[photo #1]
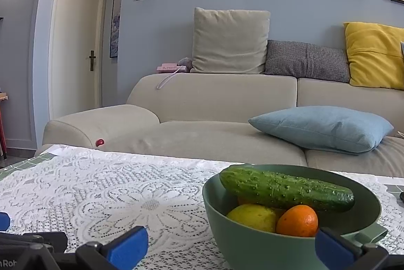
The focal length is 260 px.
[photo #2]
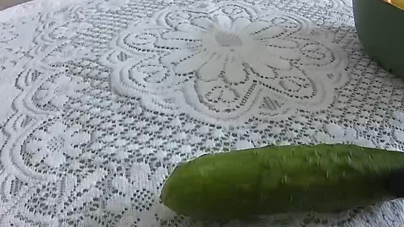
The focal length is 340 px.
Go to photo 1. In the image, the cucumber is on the right.
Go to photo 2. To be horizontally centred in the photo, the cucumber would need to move left.
